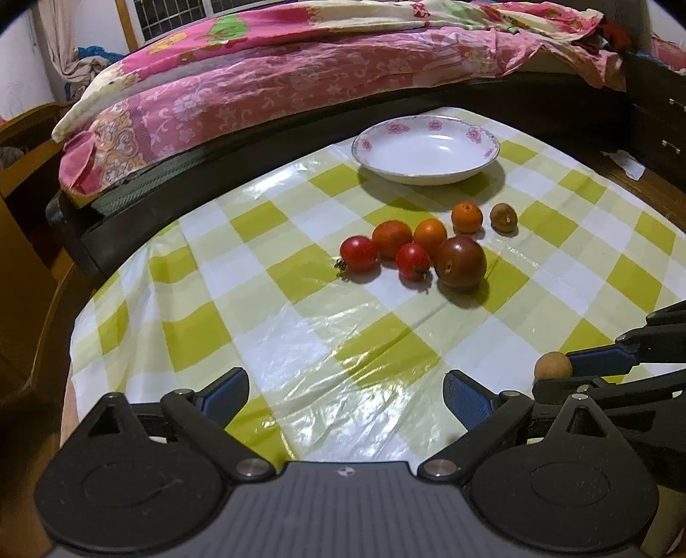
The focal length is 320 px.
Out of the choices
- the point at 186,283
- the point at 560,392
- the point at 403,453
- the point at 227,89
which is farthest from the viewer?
the point at 227,89

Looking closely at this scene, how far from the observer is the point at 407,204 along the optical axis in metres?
0.327

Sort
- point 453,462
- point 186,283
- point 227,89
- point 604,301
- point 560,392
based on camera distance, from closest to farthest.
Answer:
point 453,462 < point 560,392 < point 604,301 < point 186,283 < point 227,89

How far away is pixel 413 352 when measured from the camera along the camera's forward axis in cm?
21.3

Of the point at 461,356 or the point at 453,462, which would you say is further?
the point at 461,356

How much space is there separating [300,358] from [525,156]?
38.8 cm

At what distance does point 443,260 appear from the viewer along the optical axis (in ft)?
0.749

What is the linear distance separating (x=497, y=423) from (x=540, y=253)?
234 mm

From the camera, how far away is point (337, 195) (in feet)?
1.170

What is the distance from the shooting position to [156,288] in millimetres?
277

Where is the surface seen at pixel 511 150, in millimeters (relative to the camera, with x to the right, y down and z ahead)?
(232, -204, 369)

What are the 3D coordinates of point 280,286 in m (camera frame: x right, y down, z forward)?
(-0.056, -0.009, 0.273)

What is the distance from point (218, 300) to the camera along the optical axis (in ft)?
0.895

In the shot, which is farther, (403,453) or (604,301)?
(604,301)

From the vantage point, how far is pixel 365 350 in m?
0.219

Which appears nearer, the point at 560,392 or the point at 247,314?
the point at 560,392

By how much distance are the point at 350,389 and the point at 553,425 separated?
146mm

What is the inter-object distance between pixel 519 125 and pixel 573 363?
680 mm

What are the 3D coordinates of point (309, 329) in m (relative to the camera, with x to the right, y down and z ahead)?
(-0.027, 0.024, 0.239)

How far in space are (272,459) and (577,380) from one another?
181 millimetres

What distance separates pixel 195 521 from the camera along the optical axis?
1.60 inches

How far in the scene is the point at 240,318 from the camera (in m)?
0.255

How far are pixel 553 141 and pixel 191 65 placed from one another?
110.7cm
